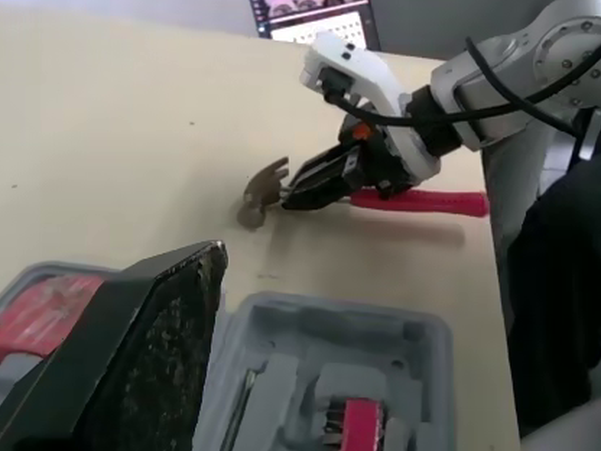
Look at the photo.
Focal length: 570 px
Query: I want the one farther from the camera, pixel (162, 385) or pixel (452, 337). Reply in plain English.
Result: Pixel (452, 337), I'd say.
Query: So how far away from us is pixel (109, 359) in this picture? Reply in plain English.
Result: Approximately 6.5 centimetres.
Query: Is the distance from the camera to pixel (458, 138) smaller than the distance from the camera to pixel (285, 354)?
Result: No.
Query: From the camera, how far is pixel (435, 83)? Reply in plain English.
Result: That's 33.8 centimetres.
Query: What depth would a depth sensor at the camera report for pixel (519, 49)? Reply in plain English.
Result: About 30.6 centimetres.
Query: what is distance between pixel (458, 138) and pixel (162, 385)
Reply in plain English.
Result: It's about 30.4 centimetres.
